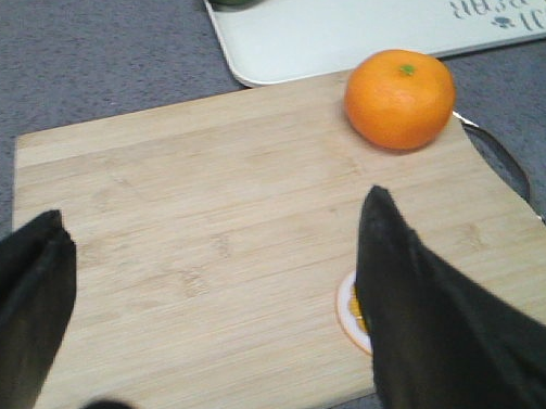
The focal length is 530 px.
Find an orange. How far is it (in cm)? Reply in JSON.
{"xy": [398, 98], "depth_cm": 36.7}
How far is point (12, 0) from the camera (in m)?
0.57
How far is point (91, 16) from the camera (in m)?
0.55
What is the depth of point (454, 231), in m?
0.35
